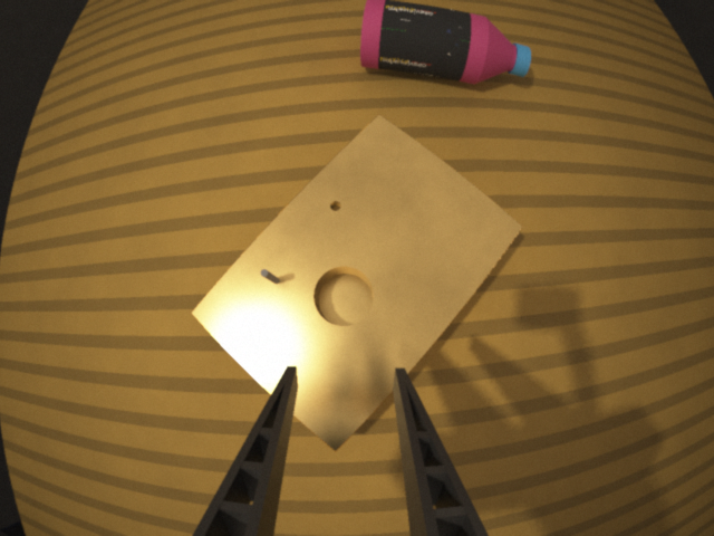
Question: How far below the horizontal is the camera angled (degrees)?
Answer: 79

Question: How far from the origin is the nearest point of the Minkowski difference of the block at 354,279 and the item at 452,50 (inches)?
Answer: 3

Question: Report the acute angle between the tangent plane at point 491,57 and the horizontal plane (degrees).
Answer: 62

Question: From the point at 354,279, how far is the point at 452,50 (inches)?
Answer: 8

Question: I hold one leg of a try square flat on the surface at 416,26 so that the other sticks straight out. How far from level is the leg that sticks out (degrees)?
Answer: 61

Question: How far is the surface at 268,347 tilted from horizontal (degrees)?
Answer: 0

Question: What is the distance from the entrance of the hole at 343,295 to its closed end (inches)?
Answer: 1

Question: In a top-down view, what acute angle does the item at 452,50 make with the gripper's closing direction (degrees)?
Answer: 8

